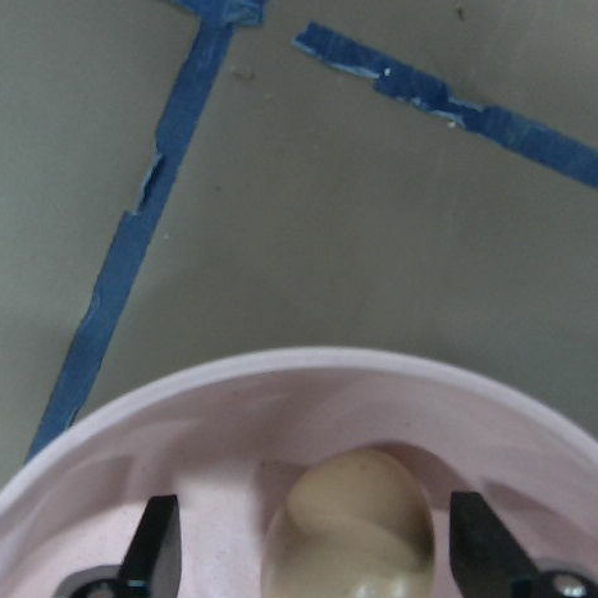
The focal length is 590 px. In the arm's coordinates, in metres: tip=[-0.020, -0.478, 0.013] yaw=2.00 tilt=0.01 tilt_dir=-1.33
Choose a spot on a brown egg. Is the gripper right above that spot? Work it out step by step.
Brown egg: pixel (348, 544)
Going straight down, the gripper lands at: (311, 521)
Offset right in the image ~ 0.009 m
Offset up in the image ~ -0.002 m
Image right, in the arm's axes = (cos(yaw), sin(yaw)) = (cos(2.00), sin(2.00)) = (-0.416, 0.909)
Image up, in the arm's axes = (-sin(yaw), cos(yaw)) = (-0.909, -0.416)
Move = offset right * image right + offset up * image up = 0.009 * (-0.416, 0.909) + (-0.002) * (-0.909, -0.416) = (-0.002, 0.009) m
New position = tip + move = (-0.020, -0.478) + (-0.002, 0.009) = (-0.022, -0.469) m
Distance to move = sqrt((-0.002)**2 + 0.009**2) = 0.009 m
Lined up (within 0.02 m)? 0.009 < 0.02, so yes
